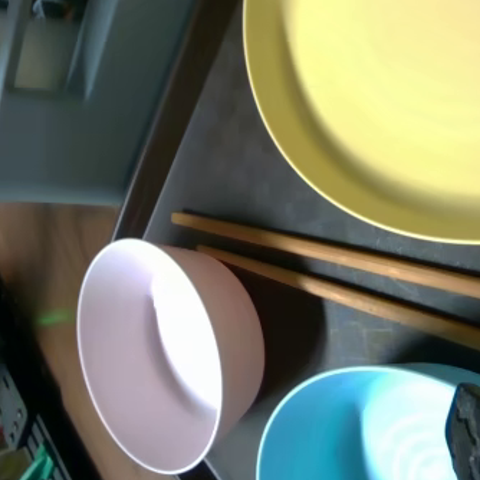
Operator: Are your fingers closer to the yellow plate at pixel (469, 111) or the white bowl at pixel (168, 324)?
Robot: the yellow plate
Operator: For the TCP to reach the light blue bowl at pixel (354, 456), what translation is needed in the TCP frame, in centimeters? A rough figure will do. Say it as you would aloud.
Robot: right by six centimetres / down by nine centimetres / forward by eight centimetres
